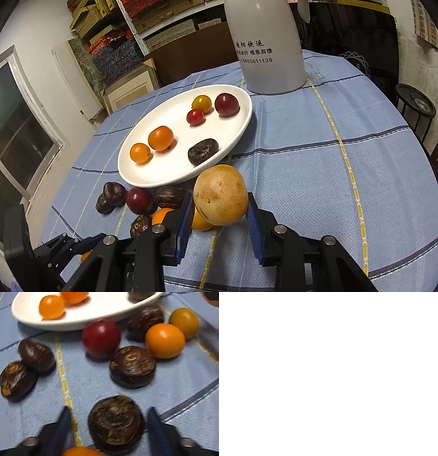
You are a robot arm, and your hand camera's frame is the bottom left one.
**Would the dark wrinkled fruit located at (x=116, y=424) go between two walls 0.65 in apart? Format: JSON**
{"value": false}

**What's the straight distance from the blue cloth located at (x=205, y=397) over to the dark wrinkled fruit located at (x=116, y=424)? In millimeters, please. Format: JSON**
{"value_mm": 88}

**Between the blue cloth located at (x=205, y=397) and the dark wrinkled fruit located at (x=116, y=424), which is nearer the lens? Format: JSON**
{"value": "dark wrinkled fruit"}

